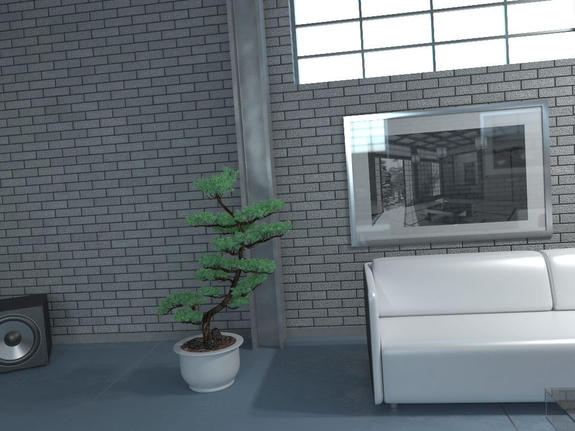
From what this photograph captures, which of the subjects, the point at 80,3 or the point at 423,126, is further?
the point at 80,3

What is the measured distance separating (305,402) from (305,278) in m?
1.29

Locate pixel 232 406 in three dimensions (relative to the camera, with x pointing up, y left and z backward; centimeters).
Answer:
(-108, 31, -283)

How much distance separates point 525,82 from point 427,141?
0.82 metres

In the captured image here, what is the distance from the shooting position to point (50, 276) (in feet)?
14.0

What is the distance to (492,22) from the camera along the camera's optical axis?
385cm

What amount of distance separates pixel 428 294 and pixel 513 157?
1379 millimetres

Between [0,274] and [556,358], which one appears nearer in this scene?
[556,358]

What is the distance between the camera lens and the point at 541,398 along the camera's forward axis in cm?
247

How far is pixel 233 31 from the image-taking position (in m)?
3.64

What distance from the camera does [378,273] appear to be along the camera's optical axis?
10.4ft

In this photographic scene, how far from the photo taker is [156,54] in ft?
13.1

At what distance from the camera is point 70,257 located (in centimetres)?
422

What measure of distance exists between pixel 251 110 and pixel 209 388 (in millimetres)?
1970

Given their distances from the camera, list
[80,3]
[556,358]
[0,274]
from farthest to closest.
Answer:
[0,274], [80,3], [556,358]

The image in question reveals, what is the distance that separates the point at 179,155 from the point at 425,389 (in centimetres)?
258

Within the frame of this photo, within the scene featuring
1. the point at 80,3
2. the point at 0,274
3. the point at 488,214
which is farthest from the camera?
the point at 0,274

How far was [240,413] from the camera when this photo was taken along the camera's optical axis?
2.73 metres

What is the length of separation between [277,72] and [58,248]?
2.36 meters

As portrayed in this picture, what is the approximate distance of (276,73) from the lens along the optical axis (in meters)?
3.89

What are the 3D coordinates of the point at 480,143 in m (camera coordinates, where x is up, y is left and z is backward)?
(0.54, -1.44, -3.73)

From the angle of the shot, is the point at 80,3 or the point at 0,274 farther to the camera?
the point at 0,274

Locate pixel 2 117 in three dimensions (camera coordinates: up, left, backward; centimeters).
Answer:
(83, 241, -420)
